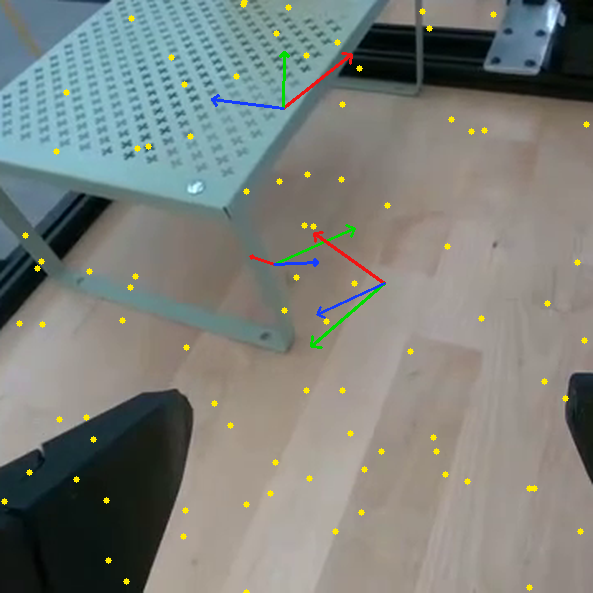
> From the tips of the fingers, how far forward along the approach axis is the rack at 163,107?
9.3 inches
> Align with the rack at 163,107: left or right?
left
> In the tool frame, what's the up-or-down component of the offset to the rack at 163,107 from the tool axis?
up by 2.2 inches
